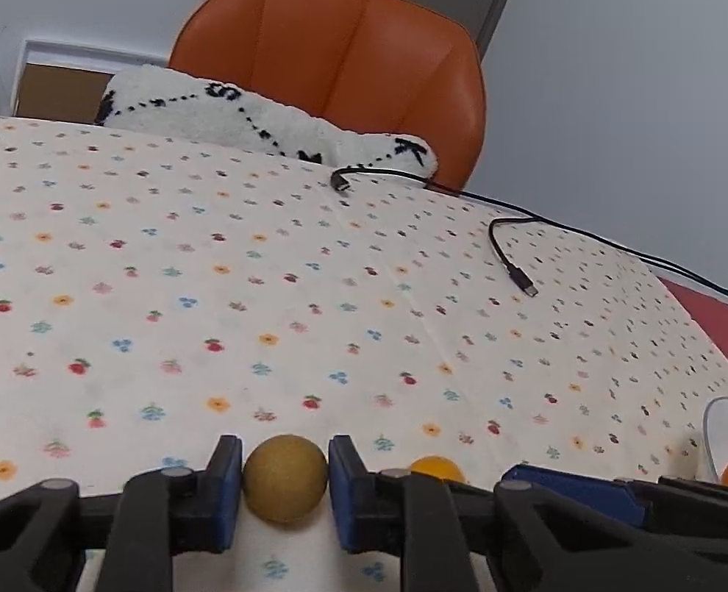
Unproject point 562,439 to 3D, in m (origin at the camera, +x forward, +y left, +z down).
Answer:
(0.256, -0.101, 0.070)

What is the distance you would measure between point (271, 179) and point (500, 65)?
1473 mm

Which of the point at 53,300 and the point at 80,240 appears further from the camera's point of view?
the point at 80,240

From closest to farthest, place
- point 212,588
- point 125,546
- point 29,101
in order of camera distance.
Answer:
1. point 125,546
2. point 212,588
3. point 29,101

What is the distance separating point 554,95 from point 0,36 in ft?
5.084

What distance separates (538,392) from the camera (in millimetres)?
281

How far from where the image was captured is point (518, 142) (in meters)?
1.508

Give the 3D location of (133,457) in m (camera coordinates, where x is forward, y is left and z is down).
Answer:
(0.158, 0.072, 0.051)

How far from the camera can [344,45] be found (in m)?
0.801

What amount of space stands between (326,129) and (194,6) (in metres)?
0.911

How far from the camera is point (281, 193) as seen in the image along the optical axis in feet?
1.189

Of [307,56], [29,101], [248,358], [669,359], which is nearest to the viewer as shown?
[248,358]

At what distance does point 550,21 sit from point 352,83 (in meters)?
0.942

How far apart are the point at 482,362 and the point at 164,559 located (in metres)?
0.234

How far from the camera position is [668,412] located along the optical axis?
1.071 ft

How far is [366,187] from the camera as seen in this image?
0.431m

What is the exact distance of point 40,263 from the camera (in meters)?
0.212

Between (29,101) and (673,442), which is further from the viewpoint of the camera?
(29,101)

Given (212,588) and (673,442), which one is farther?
(673,442)

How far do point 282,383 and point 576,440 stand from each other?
15.4 cm

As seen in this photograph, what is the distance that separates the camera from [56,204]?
0.254m

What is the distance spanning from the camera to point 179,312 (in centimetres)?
22.3

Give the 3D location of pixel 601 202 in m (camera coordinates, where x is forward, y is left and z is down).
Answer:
(1.226, -0.579, -0.226)
